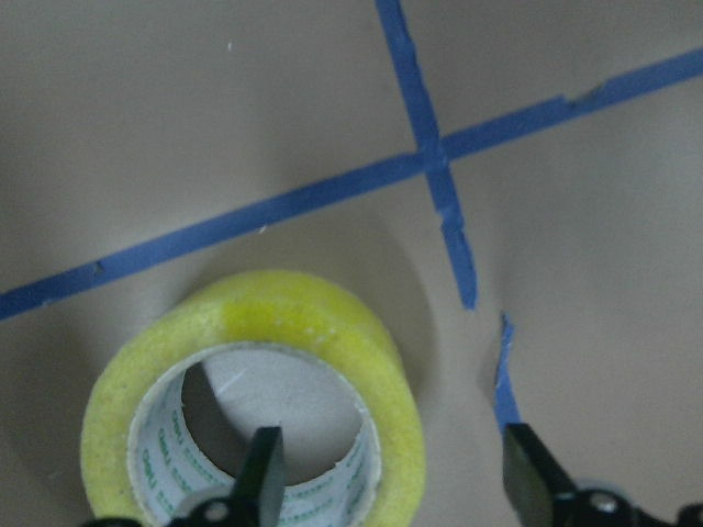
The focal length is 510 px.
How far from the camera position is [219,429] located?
0.211m

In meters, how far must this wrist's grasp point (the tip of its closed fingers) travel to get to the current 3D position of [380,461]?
0.008

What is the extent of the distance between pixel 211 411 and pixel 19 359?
0.261 ft

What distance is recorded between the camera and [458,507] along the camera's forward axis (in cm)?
21.9

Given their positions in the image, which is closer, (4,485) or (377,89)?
(377,89)

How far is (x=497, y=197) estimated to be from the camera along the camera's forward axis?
19.8 centimetres

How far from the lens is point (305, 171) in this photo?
0.195 m

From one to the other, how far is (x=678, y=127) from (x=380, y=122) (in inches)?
4.51

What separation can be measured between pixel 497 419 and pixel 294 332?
10.7 centimetres

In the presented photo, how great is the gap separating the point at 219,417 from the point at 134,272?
2.68 inches

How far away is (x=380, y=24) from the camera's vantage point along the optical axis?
7.35 inches

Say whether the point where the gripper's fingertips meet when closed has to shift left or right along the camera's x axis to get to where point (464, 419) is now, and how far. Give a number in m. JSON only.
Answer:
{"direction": "right", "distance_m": 0.034}

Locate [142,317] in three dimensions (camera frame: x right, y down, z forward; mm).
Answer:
(-84, 21, 203)

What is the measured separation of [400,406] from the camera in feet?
0.530

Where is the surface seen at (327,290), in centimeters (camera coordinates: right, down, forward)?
(-1.0, 1.0, 19.6)

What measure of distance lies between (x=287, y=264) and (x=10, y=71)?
4.87 inches

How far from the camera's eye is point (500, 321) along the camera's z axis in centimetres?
20.6

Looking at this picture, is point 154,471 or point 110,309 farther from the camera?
point 110,309

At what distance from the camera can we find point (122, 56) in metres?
0.187

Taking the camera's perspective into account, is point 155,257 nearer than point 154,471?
No

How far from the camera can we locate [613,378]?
0.691 feet

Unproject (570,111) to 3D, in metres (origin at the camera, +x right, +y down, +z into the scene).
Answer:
(0.083, -0.058, 0.193)

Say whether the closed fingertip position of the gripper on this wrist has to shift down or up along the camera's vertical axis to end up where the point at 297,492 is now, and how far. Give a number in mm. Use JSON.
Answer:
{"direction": "down", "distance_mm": 37}

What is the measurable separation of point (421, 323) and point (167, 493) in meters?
0.112

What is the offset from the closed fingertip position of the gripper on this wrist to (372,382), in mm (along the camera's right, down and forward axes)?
(-6, -21, -2)
